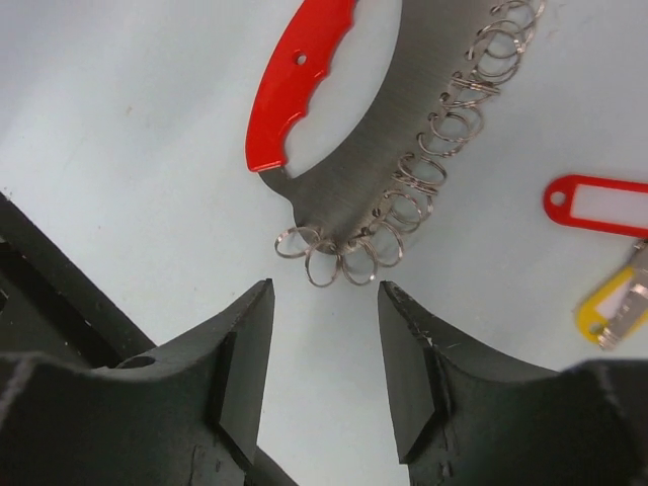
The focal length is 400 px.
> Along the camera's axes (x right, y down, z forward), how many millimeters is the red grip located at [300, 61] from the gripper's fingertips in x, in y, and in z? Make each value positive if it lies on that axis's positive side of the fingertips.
(-13, -107, 44)
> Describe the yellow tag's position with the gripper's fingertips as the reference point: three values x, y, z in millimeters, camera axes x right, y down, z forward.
(120, 8, 19)
